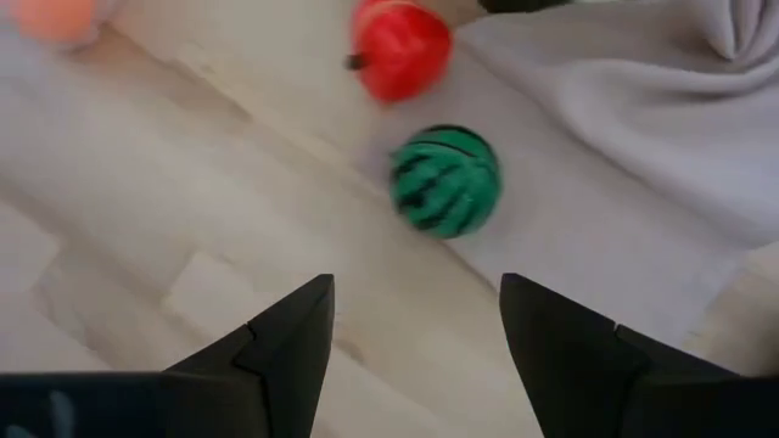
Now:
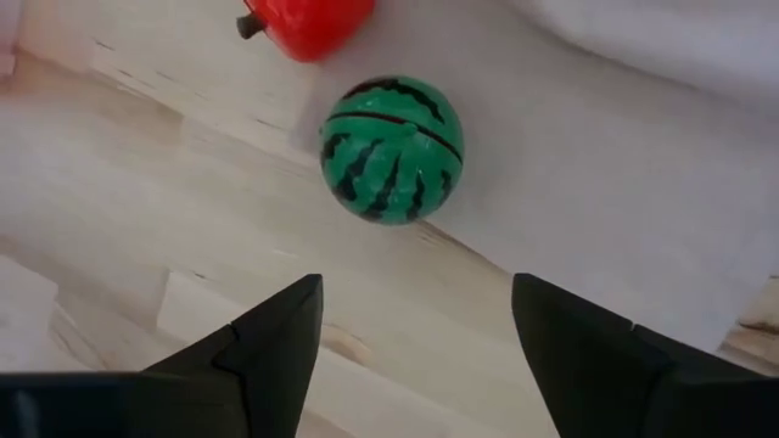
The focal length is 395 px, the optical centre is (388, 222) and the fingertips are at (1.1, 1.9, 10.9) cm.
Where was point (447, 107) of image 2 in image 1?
[498, 157]
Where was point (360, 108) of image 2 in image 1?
[442, 140]
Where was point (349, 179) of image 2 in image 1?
[424, 189]
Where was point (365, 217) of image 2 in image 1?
[417, 225]
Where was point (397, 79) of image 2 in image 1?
[464, 128]
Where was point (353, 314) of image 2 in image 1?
[359, 316]
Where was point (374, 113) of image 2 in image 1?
[453, 146]
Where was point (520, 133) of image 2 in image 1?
[535, 193]
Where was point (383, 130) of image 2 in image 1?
[460, 159]
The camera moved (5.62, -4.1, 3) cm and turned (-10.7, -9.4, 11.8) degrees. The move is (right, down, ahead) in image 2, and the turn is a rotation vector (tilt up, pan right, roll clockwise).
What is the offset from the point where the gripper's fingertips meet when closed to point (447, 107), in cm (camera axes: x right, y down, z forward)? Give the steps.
Match in image 1: (498, 157)
Lens distortion: small
Without the rotation = (498, 157) rotated by (10.7, 9.4, -11.8) degrees = (554, 40)
Disparity in x = 554 - 447 = 107 px
Pixels from centre = 554 - 388 = 166 px
Depth = (focal length * move right - pixels from centre * move ahead) / disparity = (395 * 5.62 - 166 * 3) / 107 = (2219.9 - 498) / 107 = 1721.9 / 107 = 16.1 cm
Right of the camera = (x - centre x) * depth / focal length = (447 - 388) * 16.1 / 395 = 2.4 cm
Down from the camera = (y - centre y) * depth / focal length = (107 - 222) * 16.1 / 395 = -4.7 cm
From the fingertips = (right, down, depth) - fingertips = (2.4, -4.7, 16.1) - (1.1, 1.9, 10.9) = (1.3, -6.6, 5.2) cm
Between the fingers? no
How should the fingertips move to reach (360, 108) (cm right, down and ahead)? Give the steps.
Match in image 1: (442, 140)
Lens distortion: small
Without the rotation = (442, 140) rotated by (10.7, 9.4, -11.8) degrees = (487, 37)
Disparity in x = 487 - 360 = 127 px
Pixels from centre = 487 - 388 = 99 px
Depth = (focal length * move right - pixels from centre * move ahead) / disparity = (395 * 5.62 - 99 * 3) / 127 = (2219.9 - 297) / 127 = 1922.9 / 127 = 15.1 cm
Right of the camera = (x - centre x) * depth / focal length = (360 - 388) * 15.1 / 395 = -1.1 cm
Down from the camera = (y - centre y) * depth / focal length = (108 - 222) * 15.1 / 395 = -4.4 cm
From the fingertips = (right, down, depth) - fingertips = (-1.1, -4.4, 15.1) - (1.1, 1.9, 10.9) = (-2.2, -6.3, 4.2) cm
Between the fingers? no
